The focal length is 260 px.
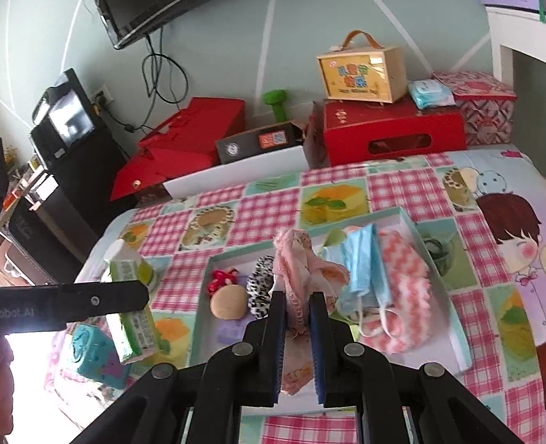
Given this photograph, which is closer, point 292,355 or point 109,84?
point 292,355

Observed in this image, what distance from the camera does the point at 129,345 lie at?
0.126 m

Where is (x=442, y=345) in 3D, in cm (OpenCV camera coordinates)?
(16.9, 12.5, 20.3)

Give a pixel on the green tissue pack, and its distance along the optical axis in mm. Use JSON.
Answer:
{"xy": [137, 326], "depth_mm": 135}

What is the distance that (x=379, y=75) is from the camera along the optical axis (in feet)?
1.641

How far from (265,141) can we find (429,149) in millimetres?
370

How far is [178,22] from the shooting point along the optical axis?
625mm

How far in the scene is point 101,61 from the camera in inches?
28.99

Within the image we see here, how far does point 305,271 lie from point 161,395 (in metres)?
0.082

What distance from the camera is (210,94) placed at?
79.8cm

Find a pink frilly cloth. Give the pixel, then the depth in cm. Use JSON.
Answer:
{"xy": [296, 266], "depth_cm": 11.5}

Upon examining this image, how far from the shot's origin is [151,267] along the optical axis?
0.445 meters

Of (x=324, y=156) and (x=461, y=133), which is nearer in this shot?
(x=461, y=133)

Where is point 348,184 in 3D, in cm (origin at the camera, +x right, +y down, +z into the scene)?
(13.1, -6.7, 44.3)

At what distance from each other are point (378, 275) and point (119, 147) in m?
1.162

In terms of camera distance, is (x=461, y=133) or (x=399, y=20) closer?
(x=461, y=133)

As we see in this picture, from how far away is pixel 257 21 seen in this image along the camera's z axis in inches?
23.77

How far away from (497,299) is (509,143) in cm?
56.6

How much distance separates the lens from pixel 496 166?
0.330m
